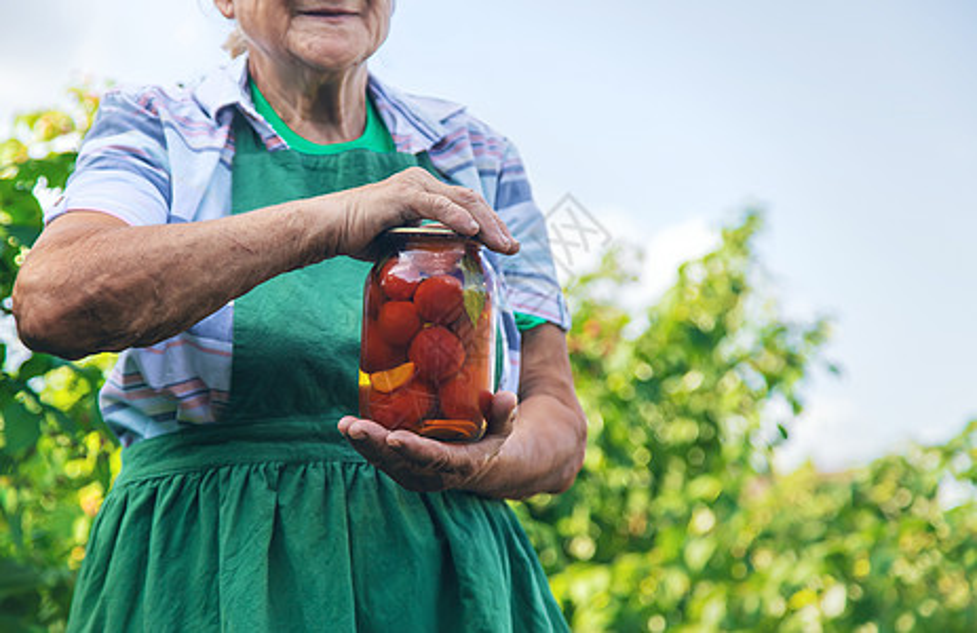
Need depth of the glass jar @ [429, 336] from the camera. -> 128.7 centimeters
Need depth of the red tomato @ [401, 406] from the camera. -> 128.6 centimeters
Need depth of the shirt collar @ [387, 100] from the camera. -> 161.6 centimeters
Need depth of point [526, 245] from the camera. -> 160.3 centimeters
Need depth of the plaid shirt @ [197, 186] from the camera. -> 143.8 centimeters
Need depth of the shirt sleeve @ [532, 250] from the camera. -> 160.5 centimeters
